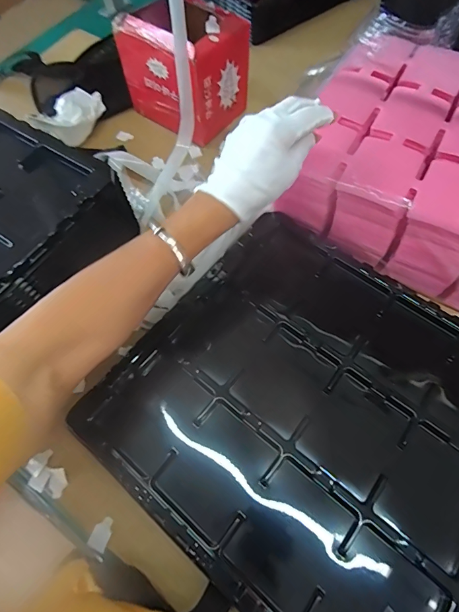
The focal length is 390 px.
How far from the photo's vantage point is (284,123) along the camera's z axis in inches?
12.64

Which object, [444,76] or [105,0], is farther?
[105,0]

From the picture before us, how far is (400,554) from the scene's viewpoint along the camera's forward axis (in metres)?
0.33

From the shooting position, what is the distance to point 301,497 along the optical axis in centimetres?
35.9

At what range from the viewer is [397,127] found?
43.6cm

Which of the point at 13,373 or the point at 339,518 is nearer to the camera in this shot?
the point at 13,373

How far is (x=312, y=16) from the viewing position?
0.70 m

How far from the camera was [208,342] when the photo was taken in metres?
0.53

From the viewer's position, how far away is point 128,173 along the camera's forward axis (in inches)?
22.82

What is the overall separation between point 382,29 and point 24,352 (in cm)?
53.4

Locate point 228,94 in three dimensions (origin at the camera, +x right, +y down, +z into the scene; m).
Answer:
(-0.001, -0.319, 0.565)

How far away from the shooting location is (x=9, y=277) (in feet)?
1.13

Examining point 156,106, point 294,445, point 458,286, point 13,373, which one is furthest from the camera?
point 156,106

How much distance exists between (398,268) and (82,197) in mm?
364

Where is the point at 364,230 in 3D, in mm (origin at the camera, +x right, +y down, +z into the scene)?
(155, -87, 437)

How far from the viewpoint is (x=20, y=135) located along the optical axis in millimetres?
428

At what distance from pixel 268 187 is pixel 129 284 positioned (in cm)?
14.8

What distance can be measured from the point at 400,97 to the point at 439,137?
0.255ft

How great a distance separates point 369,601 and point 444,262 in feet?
1.04

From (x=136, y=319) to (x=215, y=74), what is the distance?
38.0 cm

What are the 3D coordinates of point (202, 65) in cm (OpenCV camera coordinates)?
(-3.5, -31.5, 48.8)

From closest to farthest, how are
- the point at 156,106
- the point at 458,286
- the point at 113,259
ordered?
the point at 113,259 < the point at 458,286 < the point at 156,106

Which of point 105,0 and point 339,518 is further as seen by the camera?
point 105,0
